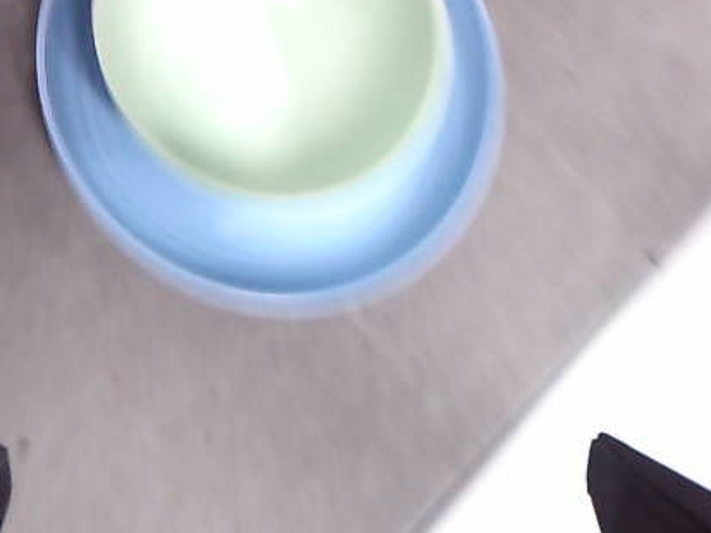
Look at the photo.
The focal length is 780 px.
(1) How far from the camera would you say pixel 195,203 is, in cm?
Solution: Close to 33.4 cm.
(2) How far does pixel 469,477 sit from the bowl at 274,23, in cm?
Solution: Roughly 23.2 cm in a straight line.
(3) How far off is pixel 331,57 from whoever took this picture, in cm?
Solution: Pixel 331,57 sits about 36.2 cm away.
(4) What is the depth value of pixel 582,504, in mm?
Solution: It's about 398 mm away.
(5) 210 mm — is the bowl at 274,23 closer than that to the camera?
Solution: nope
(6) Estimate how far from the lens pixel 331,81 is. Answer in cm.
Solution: It's 36.1 cm away.
